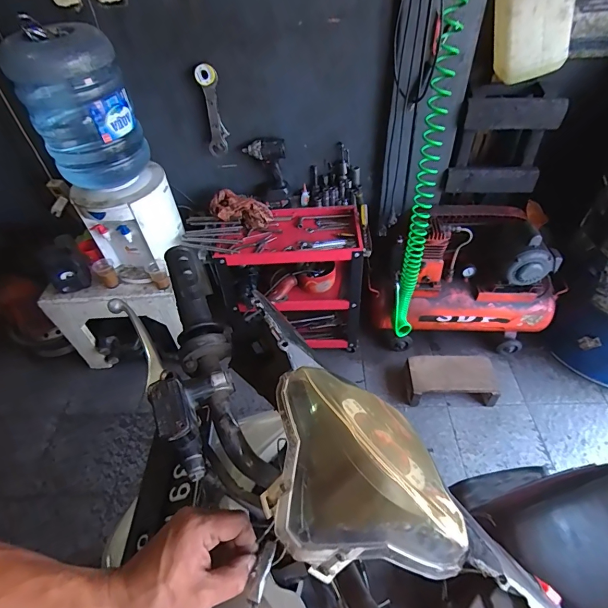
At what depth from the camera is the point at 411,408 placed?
4.693ft

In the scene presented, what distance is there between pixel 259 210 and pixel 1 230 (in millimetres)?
1084

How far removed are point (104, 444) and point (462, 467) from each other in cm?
123.8

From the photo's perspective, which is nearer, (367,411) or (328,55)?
(367,411)

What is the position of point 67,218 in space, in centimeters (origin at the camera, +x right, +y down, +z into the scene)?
(-88.0, -31.8, 143.6)

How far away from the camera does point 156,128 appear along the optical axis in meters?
1.280

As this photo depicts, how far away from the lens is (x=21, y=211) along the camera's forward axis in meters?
1.485

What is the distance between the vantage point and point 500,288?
4.461ft

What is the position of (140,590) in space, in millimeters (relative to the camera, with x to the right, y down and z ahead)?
(-132, 230, 311)

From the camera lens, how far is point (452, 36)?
1.017 meters

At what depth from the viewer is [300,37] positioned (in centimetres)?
104.1

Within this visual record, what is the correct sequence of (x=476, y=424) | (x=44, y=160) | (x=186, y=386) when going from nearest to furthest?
(x=186, y=386), (x=44, y=160), (x=476, y=424)

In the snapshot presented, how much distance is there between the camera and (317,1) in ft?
3.248

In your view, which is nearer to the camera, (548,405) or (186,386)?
(186,386)

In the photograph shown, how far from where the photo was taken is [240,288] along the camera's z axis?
1.415 metres

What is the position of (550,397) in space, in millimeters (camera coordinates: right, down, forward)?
(907, 344, 1421)

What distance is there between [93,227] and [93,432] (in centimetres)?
73.8

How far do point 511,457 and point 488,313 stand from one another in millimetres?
494

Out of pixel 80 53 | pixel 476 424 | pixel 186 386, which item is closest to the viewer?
pixel 186 386

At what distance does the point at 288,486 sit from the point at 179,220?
1157mm

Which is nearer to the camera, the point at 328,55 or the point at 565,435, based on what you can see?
the point at 328,55

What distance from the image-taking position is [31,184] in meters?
1.380

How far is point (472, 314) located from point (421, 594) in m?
0.916
